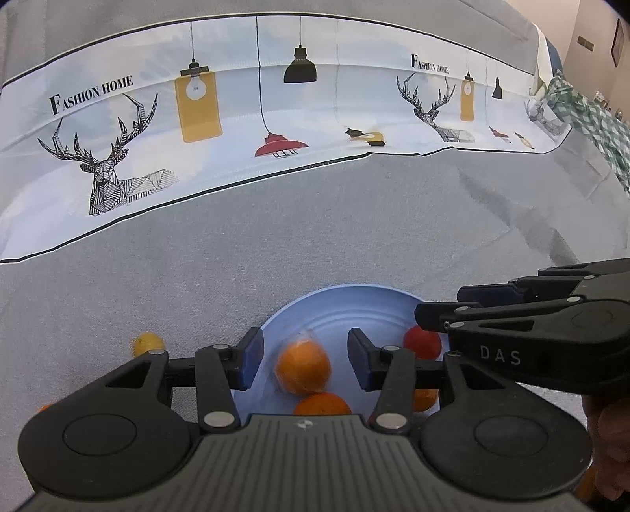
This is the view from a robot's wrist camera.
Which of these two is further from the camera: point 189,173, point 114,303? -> Point 189,173 lies farther out.
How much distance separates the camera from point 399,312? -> Estimated at 24.1 cm.
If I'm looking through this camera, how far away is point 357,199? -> Approximately 34.6 cm.
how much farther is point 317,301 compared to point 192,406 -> Something like 4.7 cm.
